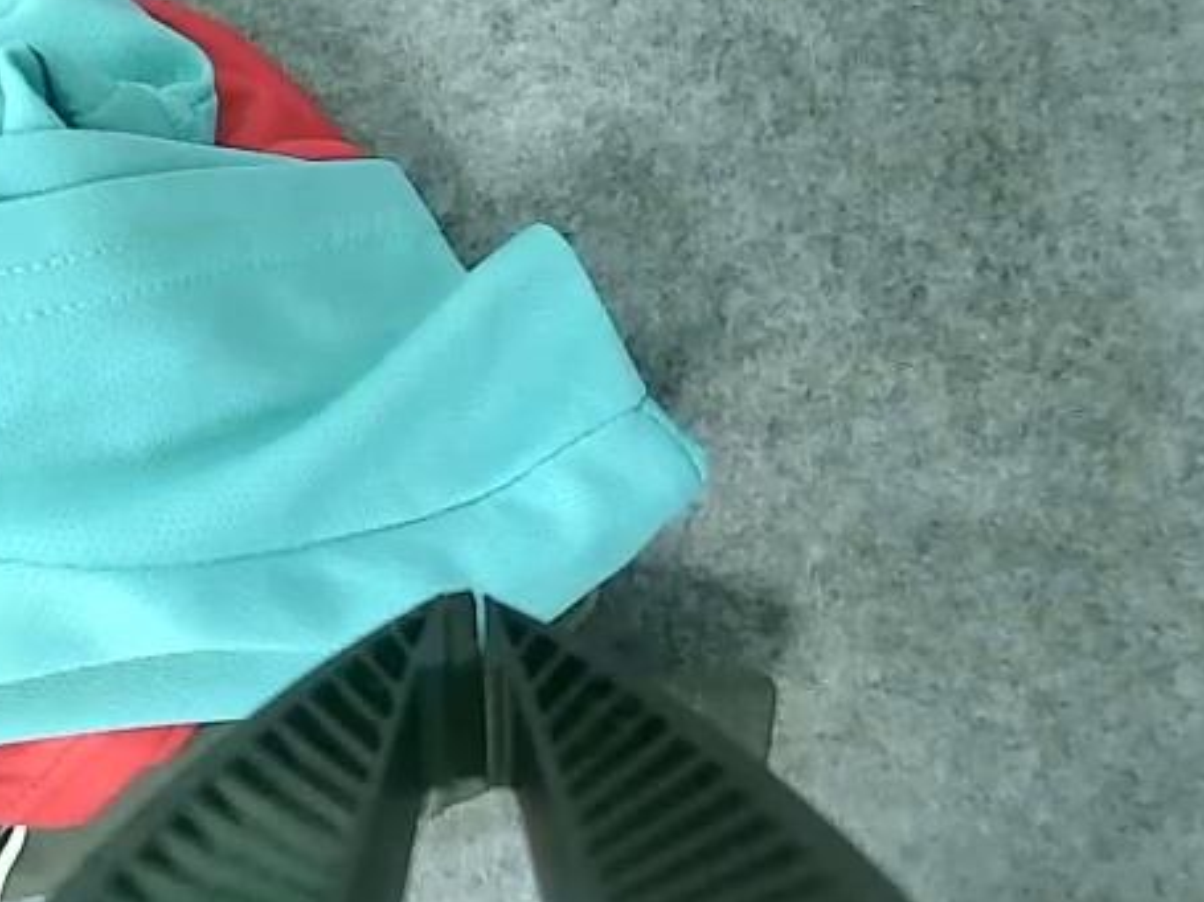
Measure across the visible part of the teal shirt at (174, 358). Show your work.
True span ≈ 12.3 cm
Opposite edges: (135, 9), (215, 717)
Span in the image = √((215 - 135)² + (717 - 9)²) = 713 px
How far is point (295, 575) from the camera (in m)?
0.19
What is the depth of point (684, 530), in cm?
26.1
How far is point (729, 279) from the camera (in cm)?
25.5
